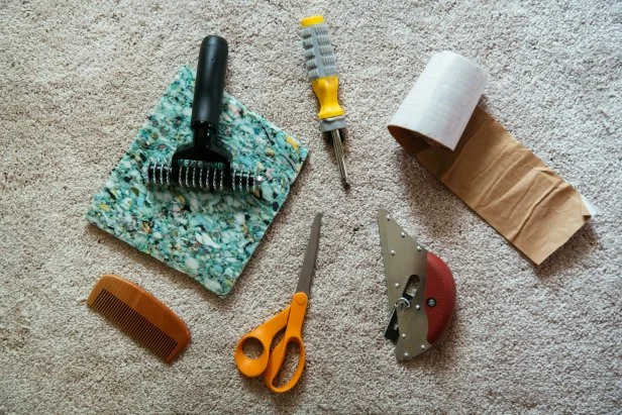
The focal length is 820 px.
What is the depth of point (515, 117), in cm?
96.1
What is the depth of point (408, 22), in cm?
97.7
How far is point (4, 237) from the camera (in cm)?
97.3
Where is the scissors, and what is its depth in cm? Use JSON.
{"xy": [280, 324], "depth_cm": 94.7}
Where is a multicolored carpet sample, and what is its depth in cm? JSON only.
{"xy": [199, 214], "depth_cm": 96.0}
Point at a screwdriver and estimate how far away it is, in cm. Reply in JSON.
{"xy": [324, 84], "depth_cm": 94.7}
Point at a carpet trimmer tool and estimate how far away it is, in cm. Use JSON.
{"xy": [204, 127], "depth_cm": 91.8}
